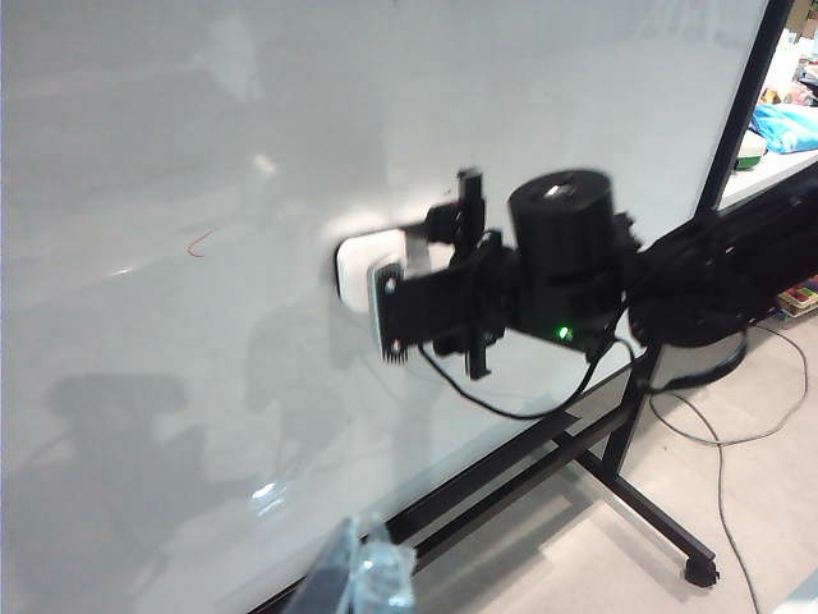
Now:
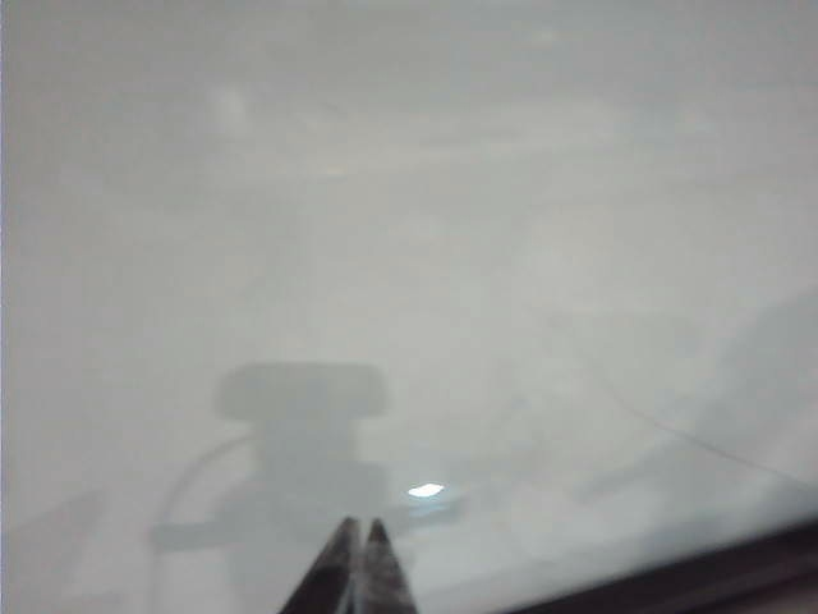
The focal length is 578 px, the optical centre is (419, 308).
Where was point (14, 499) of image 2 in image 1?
out of view
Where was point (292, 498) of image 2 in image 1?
[151, 540]
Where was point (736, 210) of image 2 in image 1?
hidden
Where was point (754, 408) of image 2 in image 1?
[436, 395]
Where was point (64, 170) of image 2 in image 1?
out of view
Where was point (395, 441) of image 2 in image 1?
[213, 485]
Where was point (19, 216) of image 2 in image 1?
out of view
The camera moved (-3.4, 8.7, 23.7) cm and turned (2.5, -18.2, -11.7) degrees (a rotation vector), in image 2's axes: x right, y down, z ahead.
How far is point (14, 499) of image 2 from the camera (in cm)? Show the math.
Same point in image 1: out of view, so can't triangulate
Depth ≈ 29.0 cm
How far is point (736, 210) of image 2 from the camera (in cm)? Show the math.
Same point in image 1: hidden, so can't triangulate
Depth ≈ 39.6 cm
